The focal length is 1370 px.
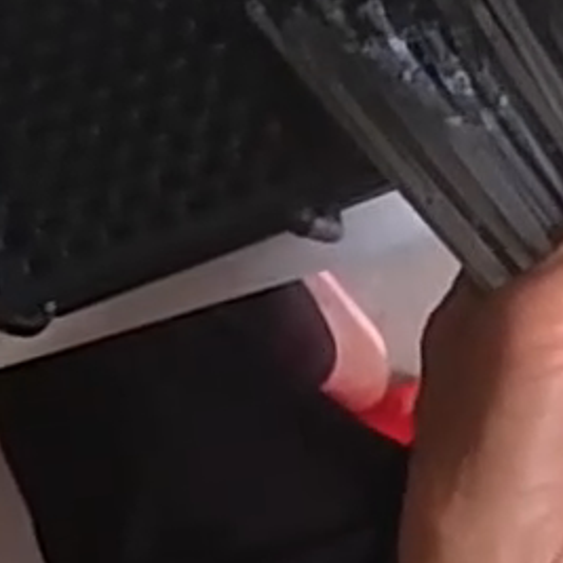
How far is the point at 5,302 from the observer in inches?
15.80

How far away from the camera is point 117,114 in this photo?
1.263 ft

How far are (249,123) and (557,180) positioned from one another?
3.42 inches

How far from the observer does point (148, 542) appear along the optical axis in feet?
1.72

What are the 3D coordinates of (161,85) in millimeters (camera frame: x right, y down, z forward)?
(-33, -54, 381)

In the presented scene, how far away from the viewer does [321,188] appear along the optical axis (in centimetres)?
37.9

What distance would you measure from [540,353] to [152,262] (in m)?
0.13

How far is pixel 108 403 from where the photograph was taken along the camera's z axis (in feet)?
1.71

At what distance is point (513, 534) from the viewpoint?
29.7 cm

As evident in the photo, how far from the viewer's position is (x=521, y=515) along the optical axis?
0.976 feet

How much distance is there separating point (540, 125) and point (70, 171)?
0.435 feet

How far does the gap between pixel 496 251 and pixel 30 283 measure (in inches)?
5.40

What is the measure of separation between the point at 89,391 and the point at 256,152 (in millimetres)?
175

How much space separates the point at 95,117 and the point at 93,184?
1.9 centimetres

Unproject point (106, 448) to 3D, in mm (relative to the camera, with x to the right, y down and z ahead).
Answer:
(-65, 62, 526)

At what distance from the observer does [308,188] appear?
1.240 ft

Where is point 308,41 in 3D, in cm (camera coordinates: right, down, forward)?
(0.7, -6.4, 36.3)

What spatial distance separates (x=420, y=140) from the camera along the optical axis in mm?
349
